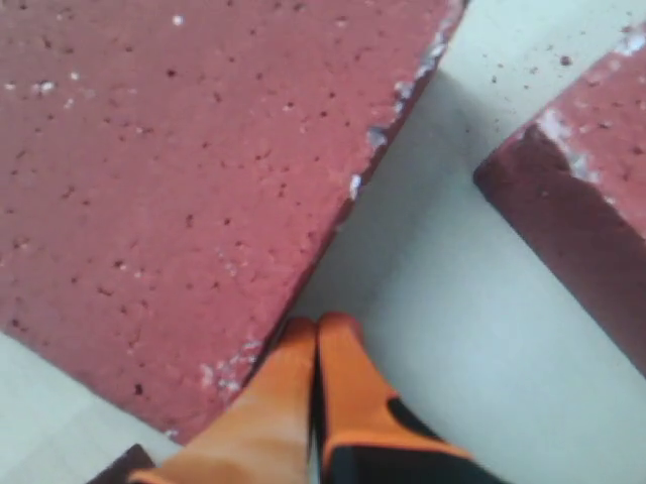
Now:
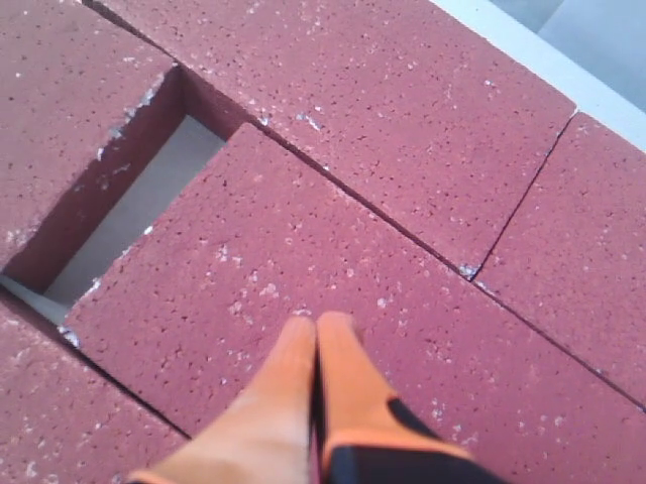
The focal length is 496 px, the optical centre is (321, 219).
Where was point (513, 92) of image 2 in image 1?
out of view
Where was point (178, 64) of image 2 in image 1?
out of view
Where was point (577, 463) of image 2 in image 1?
out of view
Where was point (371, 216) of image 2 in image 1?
out of view
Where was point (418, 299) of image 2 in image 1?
out of view
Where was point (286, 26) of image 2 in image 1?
out of view
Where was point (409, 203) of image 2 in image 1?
out of view
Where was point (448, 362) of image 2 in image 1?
out of view
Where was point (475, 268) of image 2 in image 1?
out of view
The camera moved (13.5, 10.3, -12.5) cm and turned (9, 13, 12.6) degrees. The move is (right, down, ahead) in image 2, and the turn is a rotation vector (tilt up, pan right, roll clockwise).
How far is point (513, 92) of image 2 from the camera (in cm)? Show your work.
In image 1: out of view, so can't triangulate
Estimated depth ≈ 25.4 cm
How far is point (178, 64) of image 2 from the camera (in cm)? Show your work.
In image 1: out of view, so can't triangulate
Estimated depth ≈ 23.3 cm
